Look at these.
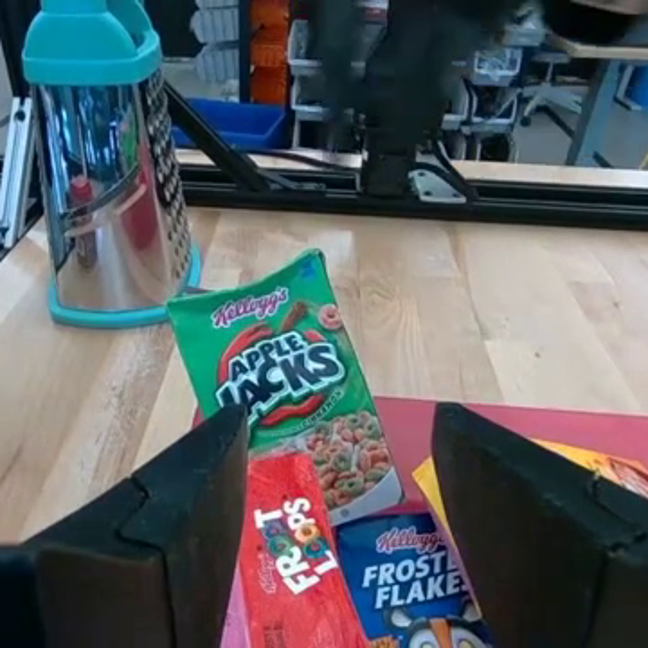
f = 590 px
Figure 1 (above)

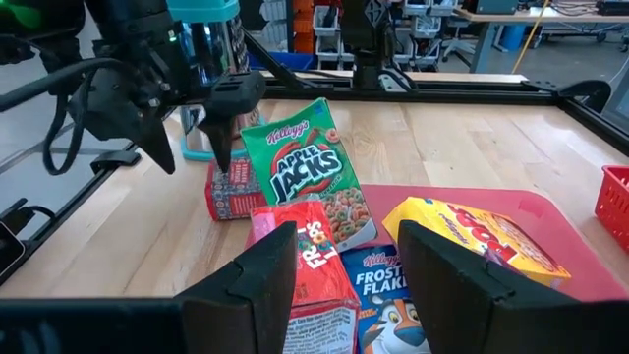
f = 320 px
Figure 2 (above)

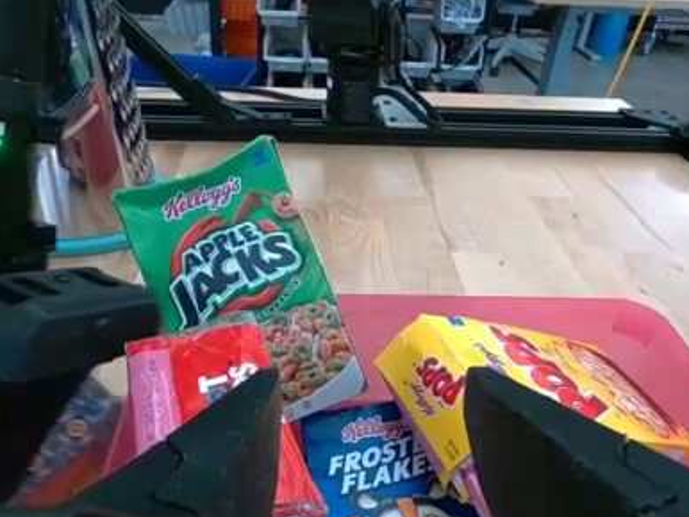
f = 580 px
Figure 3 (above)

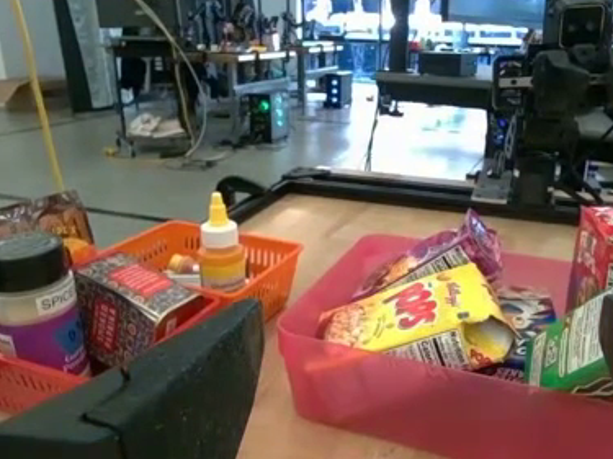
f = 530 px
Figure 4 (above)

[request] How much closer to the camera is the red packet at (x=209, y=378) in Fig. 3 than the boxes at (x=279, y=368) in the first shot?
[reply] 90 mm
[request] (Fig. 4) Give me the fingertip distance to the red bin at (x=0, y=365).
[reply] 315 mm
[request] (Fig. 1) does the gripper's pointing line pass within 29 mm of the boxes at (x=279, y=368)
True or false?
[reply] False
